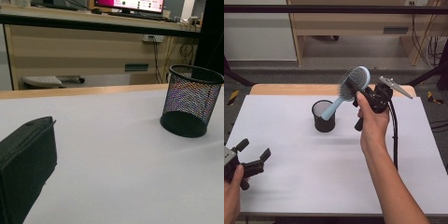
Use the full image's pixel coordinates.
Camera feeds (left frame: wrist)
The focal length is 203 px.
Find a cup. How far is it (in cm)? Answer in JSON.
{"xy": [190, 99], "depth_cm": 30.5}
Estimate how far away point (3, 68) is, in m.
1.228
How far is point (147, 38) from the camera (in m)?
1.539
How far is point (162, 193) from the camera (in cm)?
22.3
